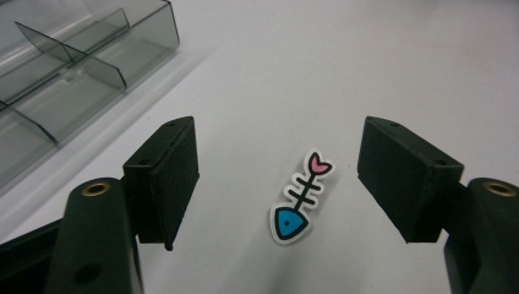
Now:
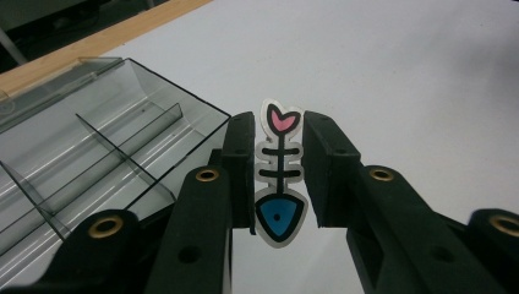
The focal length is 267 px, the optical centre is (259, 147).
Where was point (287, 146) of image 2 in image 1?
moved
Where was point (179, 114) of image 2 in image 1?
[124, 23]
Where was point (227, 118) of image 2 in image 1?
[165, 5]
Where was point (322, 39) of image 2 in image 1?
out of view
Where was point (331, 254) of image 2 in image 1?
[268, 112]
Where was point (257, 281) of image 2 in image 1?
[203, 136]
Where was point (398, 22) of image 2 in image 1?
out of view
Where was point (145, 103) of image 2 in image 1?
[88, 21]
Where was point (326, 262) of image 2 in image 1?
[263, 118]
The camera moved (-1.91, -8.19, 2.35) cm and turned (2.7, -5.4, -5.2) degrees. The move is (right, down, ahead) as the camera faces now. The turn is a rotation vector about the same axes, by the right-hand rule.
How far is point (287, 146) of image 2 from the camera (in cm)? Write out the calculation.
Same point in image 1: it moved, so can't triangulate
Estimated depth ≈ 9.7 cm
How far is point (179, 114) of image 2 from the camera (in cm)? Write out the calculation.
Same point in image 1: (124, 23)
Lens distortion: small
Corrected for the turn = (124, 23) rotated by (-2.7, 5.4, 5.2) degrees = (167, 33)
Shift in y = 33 - 114 = -81 px
Pixels from centre = 33 - 147 = -114 px
Depth = (focal length × move down - pixels from centre × move ahead) / shift = (267 × (-8.19) - (-114) × 2.35) / (-81) = (-2186.73 - (-267.9)) / (-81) = -1918.83 / (-81) = 23.7 cm
